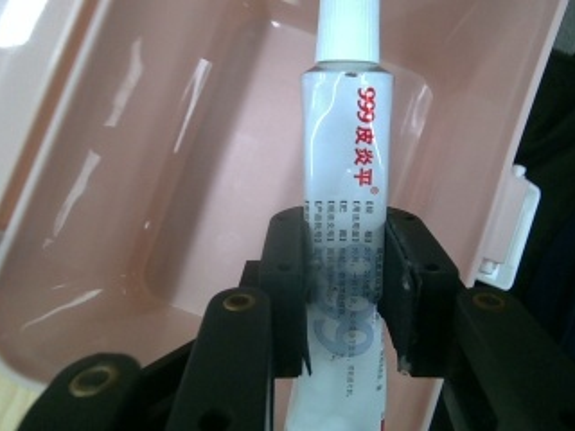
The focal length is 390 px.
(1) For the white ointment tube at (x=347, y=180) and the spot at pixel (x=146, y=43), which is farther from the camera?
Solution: The spot at pixel (x=146, y=43).
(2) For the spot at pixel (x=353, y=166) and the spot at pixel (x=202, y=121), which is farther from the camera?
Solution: The spot at pixel (x=202, y=121).
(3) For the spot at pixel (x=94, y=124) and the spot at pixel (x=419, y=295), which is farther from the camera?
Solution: The spot at pixel (x=94, y=124).
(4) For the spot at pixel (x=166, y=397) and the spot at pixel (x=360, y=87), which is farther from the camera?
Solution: The spot at pixel (x=360, y=87).
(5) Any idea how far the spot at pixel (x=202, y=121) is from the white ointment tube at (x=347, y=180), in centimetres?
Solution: 19cm.
